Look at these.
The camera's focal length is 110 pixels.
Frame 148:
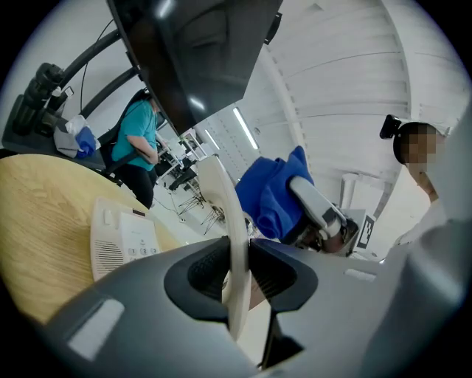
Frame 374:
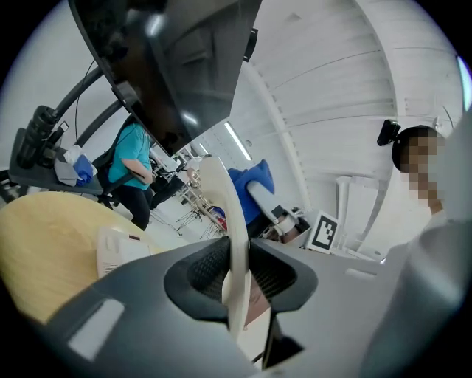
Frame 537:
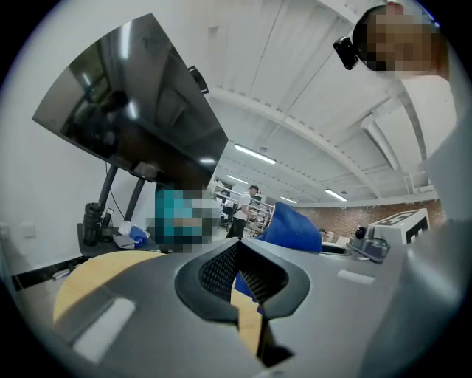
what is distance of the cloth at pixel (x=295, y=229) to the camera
0.110 meters

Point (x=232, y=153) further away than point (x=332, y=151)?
yes

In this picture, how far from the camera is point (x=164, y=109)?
0.480 meters

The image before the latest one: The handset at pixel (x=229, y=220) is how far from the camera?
0.104 meters

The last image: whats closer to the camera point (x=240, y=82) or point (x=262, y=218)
point (x=240, y=82)

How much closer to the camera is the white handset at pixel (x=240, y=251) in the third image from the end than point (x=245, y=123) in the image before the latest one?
2.590 meters

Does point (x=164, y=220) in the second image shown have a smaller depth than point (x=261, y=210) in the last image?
yes

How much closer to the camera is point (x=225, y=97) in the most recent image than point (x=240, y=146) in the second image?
1.162 meters

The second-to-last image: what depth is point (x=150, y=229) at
1.511 meters

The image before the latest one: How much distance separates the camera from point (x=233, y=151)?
4.197 meters

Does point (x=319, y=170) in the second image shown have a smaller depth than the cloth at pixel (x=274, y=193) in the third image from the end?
no

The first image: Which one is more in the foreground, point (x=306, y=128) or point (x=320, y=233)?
point (x=320, y=233)

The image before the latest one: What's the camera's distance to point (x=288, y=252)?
0.072 meters

